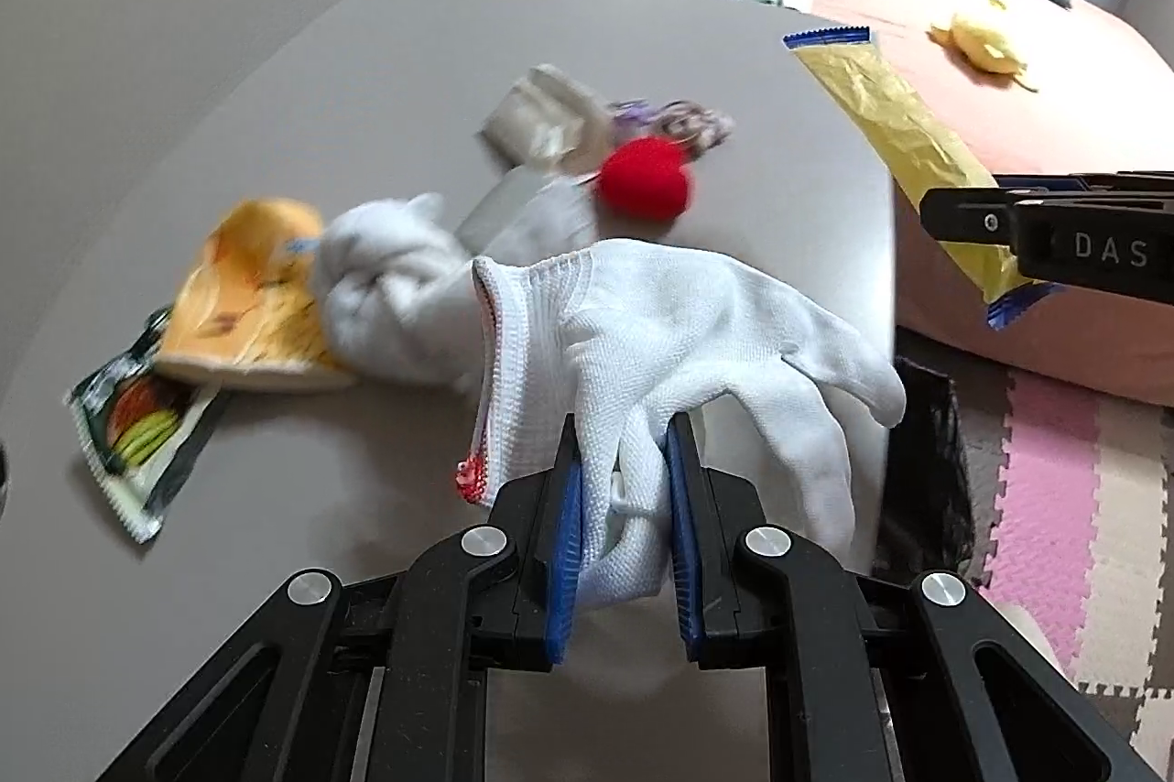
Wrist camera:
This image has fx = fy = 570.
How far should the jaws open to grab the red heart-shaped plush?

~1.7 inches

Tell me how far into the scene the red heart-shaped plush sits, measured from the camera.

~10.3 inches

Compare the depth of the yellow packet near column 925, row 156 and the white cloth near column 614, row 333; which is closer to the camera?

the white cloth

